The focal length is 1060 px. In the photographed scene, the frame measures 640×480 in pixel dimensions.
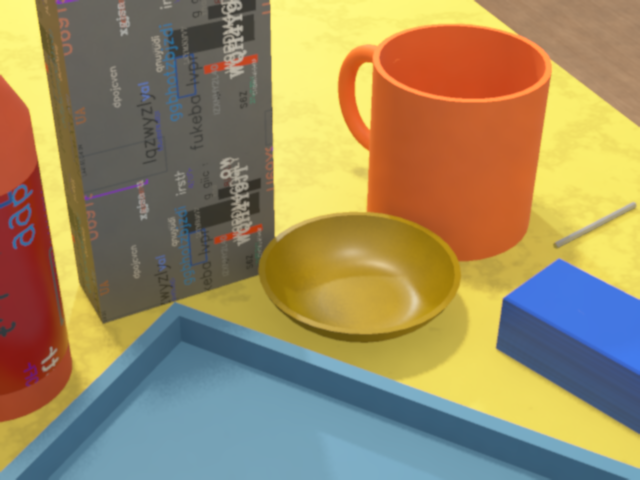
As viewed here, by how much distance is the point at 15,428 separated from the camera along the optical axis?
444 mm

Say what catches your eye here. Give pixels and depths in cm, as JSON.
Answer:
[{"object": "bowl", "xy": [359, 276], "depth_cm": 52.5}]

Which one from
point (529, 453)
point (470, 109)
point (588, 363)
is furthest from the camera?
point (470, 109)

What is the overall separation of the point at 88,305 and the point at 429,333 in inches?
6.46

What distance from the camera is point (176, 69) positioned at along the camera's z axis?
1.464 feet

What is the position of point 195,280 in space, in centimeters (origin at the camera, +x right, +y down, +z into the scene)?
(-6.0, 2.0, 51.2)

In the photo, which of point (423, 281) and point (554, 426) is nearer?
point (554, 426)

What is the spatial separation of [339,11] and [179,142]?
0.365 m

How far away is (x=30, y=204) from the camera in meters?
0.407

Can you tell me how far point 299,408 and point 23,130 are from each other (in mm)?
162

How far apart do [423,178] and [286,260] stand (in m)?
0.078

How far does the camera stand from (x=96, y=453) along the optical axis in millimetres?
429

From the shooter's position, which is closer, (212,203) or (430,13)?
(212,203)

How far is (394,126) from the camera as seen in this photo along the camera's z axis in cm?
51.5

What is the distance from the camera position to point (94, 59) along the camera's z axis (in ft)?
1.397

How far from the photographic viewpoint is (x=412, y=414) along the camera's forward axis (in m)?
0.438

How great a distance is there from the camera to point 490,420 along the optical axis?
425 mm

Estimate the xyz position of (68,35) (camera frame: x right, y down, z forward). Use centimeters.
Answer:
(-9.9, -8.0, 41.5)
